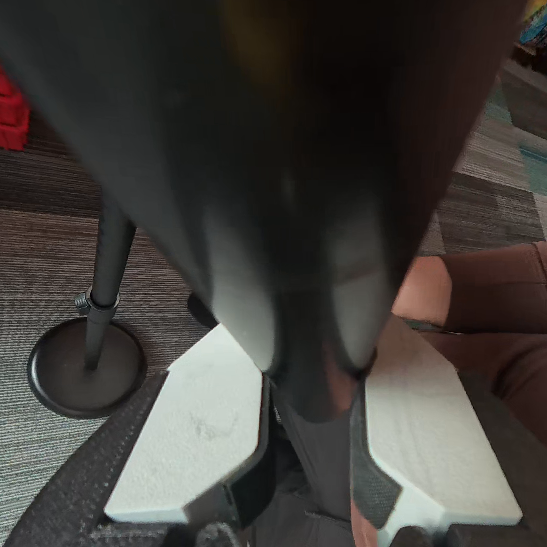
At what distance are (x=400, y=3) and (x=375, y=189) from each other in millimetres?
15

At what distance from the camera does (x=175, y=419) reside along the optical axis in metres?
0.079

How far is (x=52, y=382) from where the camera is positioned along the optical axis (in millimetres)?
892

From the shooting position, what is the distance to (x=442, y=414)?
7.4 cm

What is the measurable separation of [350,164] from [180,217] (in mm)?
20

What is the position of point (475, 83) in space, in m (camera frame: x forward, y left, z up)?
(0.036, -0.019, 0.017)

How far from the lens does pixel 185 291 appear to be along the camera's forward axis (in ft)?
3.680

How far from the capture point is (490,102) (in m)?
2.333

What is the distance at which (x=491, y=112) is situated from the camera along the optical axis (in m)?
2.289

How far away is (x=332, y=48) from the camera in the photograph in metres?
0.032

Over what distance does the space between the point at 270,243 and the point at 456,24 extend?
0.087 feet

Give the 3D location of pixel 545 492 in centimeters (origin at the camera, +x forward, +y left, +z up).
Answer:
(5.6, -4.8, -3.8)

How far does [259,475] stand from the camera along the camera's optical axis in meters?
0.068

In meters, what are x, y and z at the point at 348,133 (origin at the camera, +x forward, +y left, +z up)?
(0.036, -0.007, 0.012)

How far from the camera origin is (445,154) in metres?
0.040
